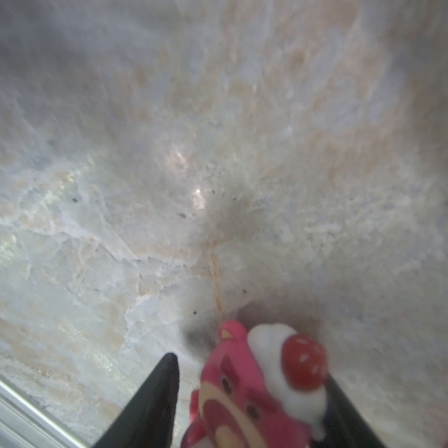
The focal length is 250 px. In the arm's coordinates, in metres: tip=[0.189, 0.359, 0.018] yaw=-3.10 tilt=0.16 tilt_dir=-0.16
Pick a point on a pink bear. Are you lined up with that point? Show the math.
Pink bear: pixel (249, 396)
Going straight down, the gripper lands at: (236, 367)
Gap right in the picture ≈ 0.007 m
Gap up in the picture ≈ 0.017 m (measured parallel to the ground, though from here the point appears below the landing spot)
Picture right, in the arm's axes = (cos(yaw), sin(yaw)) = (cos(-3.10), sin(-3.10)) = (-0.999, -0.042)
Picture up, in the arm's axes = (-sin(yaw), cos(yaw)) = (0.042, -0.999)
Move = gap right · picture right + gap up · picture up = 0.007 · (-0.999, -0.042) + 0.017 · (0.042, -0.999) = (-0.006, -0.017) m
Target = tip + move = (0.189, 0.359) + (-0.006, -0.017) = (0.183, 0.342) m
Distance to move = √((-0.006)² + (-0.017)²) = 0.018 m
Lined up (within 0.02 m)? 0.018 < 0.02, so yes
